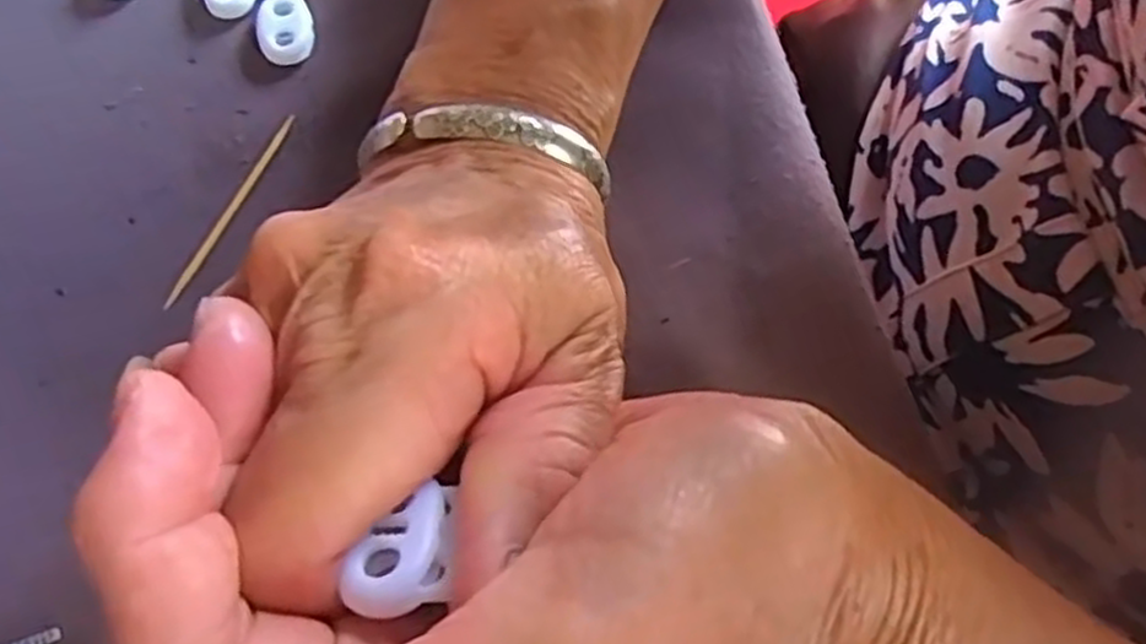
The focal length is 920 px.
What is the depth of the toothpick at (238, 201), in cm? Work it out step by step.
Edges: (294, 117), (165, 308)
True size ≈ 6.1 cm
Size in pixels = √((294 - 165)² + (308 - 117)²) = 230 px
Depth = focal length × true size / size in pixels = 920 × 6.1 / 230 = 24.4 cm
